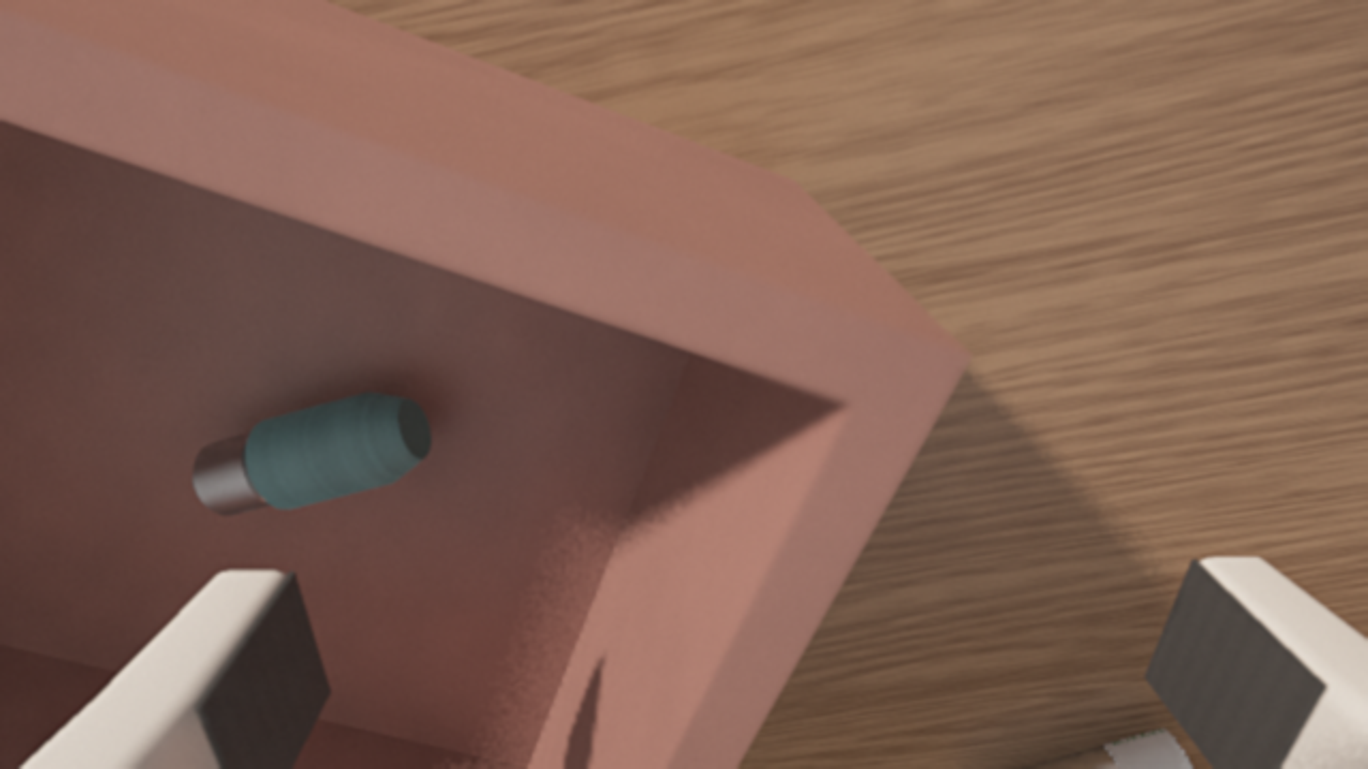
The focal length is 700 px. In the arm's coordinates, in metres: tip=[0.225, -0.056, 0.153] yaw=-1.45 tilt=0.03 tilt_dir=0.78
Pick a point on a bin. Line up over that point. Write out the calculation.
Bin: at (499, 379)
Spot straight below the gripper: (721, 420)
Offset right in the picture ~ -0.043 m
Offset up in the picture ~ 0.010 m
Picture right, in the arm's axes = (cos(yaw), sin(yaw)) = (cos(-1.45), sin(-1.45)) = (0.121, -0.993)
Picture up, in the arm's axes = (-sin(yaw), cos(yaw)) = (0.993, 0.121)
Move = offset right * picture right + offset up * picture up = -0.043 * (0.121, -0.993) + 0.010 * (0.993, 0.121) = (0.005, 0.044) m
Target = tip + move = (0.225, -0.056) + (0.005, 0.044) = (0.230, -0.012) m
Distance to move = sqrt(0.005**2 + 0.044**2) = 0.044 m
Lined up already (within 0.02 m)? 0.044 >= 0.02, so no
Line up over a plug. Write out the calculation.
Plug: at (313, 456)
Spot straight below the gripper: (721, 420)
Offset right in the picture ~ -0.072 m
Offset up in the picture ~ 0.004 m
Picture right, in the arm's axes = (cos(yaw), sin(yaw)) = (cos(-1.45), sin(-1.45)) = (0.121, -0.993)
Picture up, in the arm's axes = (-sin(yaw), cos(yaw)) = (0.993, 0.121)
Move = offset right * picture right + offset up * picture up = -0.072 * (0.121, -0.993) + 0.004 * (0.993, 0.121) = (-0.005, 0.072) m
Target = tip + move = (0.225, -0.056) + (-0.005, 0.072) = (0.220, 0.016) m
Distance to move = sqrt((-0.005)**2 + 0.072**2) = 0.072 m
Lined up already (within 0.02 m)? 0.072 >= 0.02, so no
